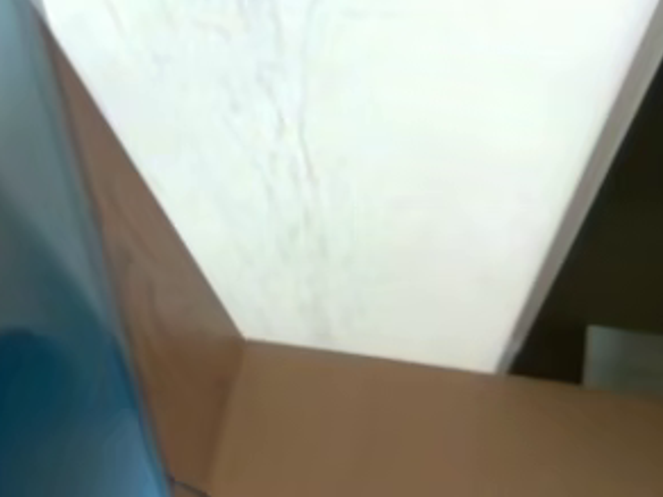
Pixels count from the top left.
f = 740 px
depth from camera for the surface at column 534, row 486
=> 94.0 cm
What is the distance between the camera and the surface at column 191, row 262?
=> 81.4 cm
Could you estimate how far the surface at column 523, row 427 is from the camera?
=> 97.4 cm
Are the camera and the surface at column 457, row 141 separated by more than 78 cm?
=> no
